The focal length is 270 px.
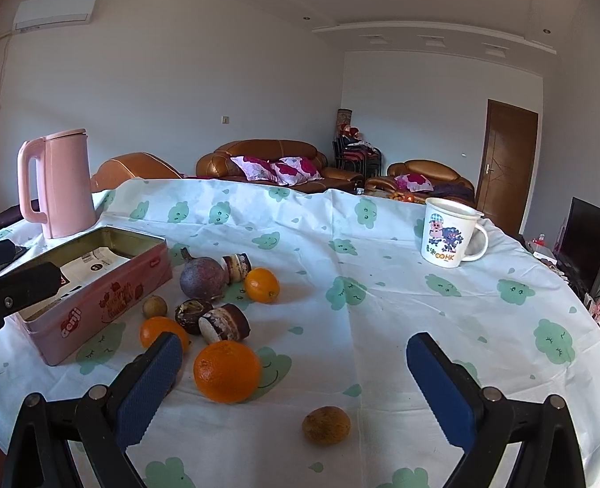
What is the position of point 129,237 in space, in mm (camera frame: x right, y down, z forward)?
(-239, -12, 327)

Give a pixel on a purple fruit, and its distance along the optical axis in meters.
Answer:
[203,278], 0.251 meters

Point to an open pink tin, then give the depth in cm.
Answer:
(105,300), 20.8 cm

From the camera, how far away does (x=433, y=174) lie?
11.516 feet

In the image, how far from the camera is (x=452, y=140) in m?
3.556

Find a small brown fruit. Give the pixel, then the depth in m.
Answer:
(326, 426), 0.133 m

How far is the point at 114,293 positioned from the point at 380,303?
282 millimetres

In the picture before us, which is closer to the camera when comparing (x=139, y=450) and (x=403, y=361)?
(x=139, y=450)

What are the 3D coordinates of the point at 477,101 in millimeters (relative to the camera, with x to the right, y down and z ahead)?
(2756, -2252, 3123)

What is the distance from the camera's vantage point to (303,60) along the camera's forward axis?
3478 mm

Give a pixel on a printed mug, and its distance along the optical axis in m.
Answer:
(452, 232), 0.373 m

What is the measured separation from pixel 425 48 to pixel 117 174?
457.2 centimetres

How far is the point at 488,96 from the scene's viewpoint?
9.781 ft

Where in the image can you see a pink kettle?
[58, 187]

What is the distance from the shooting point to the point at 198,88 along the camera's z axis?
7.963 ft

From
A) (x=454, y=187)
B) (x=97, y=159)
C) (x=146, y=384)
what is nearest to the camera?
(x=146, y=384)

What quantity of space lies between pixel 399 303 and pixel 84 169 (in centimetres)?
61.9

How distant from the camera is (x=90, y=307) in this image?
191mm

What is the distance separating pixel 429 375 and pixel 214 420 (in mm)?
140

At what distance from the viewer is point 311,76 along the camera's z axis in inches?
146.35

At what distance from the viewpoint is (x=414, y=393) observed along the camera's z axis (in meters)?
0.174

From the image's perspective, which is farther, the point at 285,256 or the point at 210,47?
the point at 210,47
